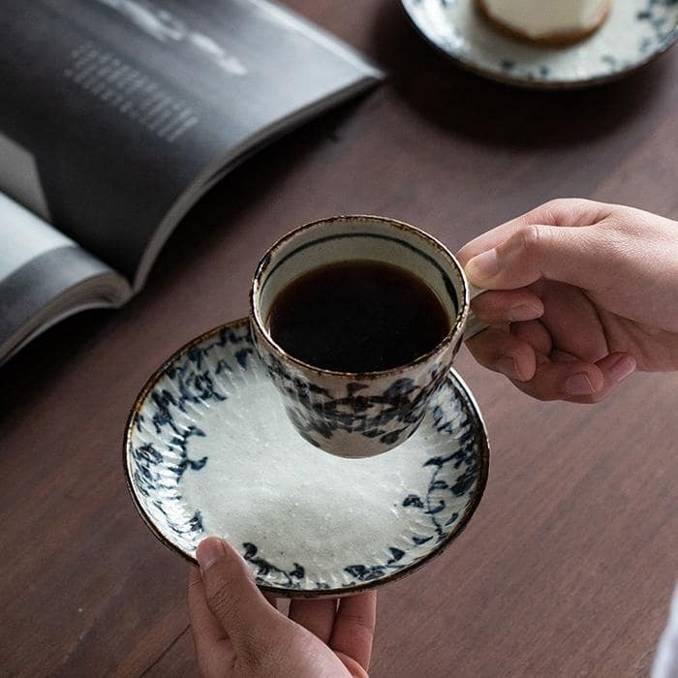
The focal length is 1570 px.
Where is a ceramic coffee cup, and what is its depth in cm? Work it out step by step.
Location: (358, 394)
Edges: (353, 456), (366, 216)
Size in the image = √((366 − 353)² + (456 − 216)²) = 240 px
Actual size ≈ 9.2 cm
Distance = focal length × actual size ÷ size in the image = 1570 × 9.2 ÷ 240 = 60.2 cm
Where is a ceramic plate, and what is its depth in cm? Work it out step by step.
Location: (292, 482)
Edges: (127, 433), (470, 517)
Size in the image = √((470 − 127)² + (517 − 433)²) = 353 px
Actual size ≈ 14.5 cm
Distance = focal length × actual size ÷ size in the image = 1570 × 14.5 ÷ 353 = 64.5 cm
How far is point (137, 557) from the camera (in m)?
0.664
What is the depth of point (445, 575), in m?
0.659
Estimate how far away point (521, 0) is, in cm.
80.7
